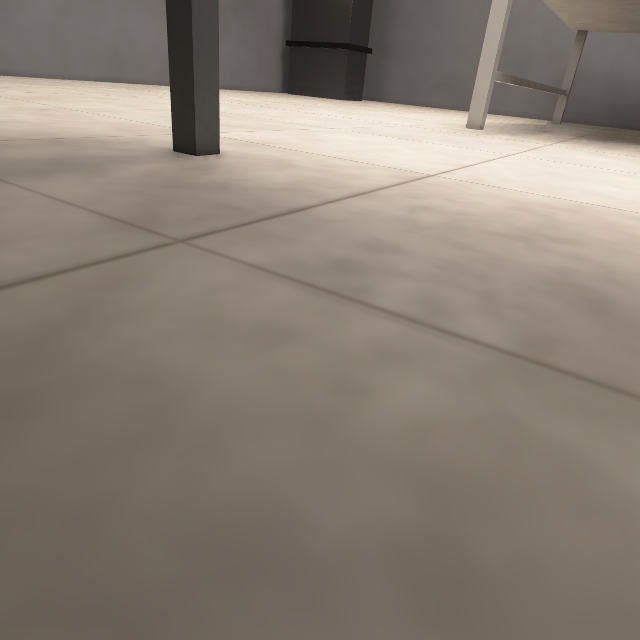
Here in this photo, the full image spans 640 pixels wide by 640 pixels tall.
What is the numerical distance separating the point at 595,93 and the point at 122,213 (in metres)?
5.240

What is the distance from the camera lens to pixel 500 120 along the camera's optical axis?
361.0 cm

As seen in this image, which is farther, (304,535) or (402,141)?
(402,141)

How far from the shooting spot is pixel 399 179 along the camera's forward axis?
2.613 feet

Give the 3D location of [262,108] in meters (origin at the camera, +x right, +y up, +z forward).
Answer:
(-0.280, 1.030, 2.292)

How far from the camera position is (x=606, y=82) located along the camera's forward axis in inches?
171.27

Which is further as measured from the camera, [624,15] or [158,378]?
[624,15]

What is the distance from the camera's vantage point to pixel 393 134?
5.255ft

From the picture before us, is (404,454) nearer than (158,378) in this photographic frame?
Yes

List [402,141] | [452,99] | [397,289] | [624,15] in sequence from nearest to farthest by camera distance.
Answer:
[397,289] → [402,141] → [624,15] → [452,99]

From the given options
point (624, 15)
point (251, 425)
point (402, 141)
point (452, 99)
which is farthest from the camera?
point (452, 99)

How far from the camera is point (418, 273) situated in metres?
0.390

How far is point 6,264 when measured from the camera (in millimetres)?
332

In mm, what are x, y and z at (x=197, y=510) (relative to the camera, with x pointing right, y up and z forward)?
(-42, -65, 160)

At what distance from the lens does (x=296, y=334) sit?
27.8 cm

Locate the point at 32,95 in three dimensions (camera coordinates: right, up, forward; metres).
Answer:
(-1.071, 0.837, 1.754)

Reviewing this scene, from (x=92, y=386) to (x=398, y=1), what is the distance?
6.075 metres

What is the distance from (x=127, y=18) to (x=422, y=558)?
4.397m

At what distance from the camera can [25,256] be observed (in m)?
0.349

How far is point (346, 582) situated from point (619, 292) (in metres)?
0.361

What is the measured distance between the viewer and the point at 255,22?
4603mm

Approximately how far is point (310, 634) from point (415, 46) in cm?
599.2
